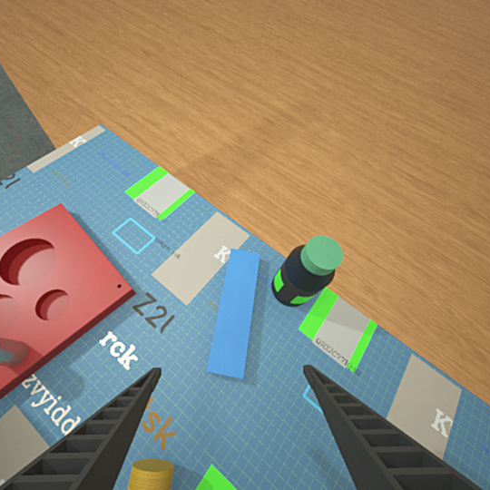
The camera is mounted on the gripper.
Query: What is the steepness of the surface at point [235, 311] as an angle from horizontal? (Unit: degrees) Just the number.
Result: 0
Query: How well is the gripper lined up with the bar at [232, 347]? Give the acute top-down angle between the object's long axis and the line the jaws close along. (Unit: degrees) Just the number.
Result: 79
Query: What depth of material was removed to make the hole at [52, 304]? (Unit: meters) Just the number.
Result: 0.009
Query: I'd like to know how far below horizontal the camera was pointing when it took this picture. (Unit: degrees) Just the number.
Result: 62
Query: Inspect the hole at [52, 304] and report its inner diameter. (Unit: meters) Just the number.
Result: 0.030
